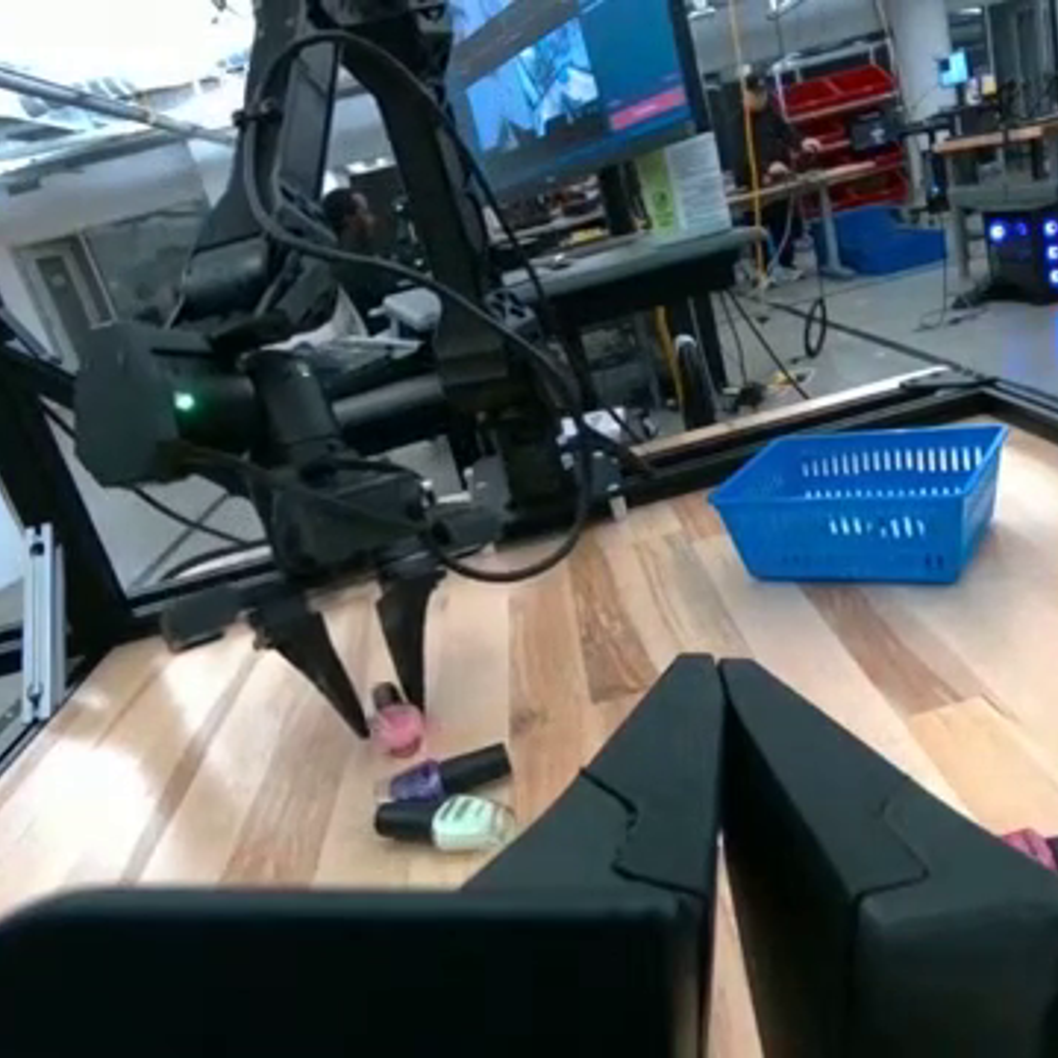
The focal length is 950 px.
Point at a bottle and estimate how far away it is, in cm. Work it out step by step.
Pixel: (459, 824)
Edges: (374, 822), (512, 822)
Span in pixels = 512 - 374 = 138 px
Real span ~ 6.3 cm
Depth = focal length * real span / span in pixels = 950 * 6.3 / 138 = 43.4 cm
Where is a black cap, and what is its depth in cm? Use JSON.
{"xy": [471, 768], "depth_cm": 44.0}
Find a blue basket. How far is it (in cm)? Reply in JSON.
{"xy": [850, 504], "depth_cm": 52.0}
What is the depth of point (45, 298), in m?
4.387
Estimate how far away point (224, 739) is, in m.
0.547
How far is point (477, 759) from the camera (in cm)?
44.4
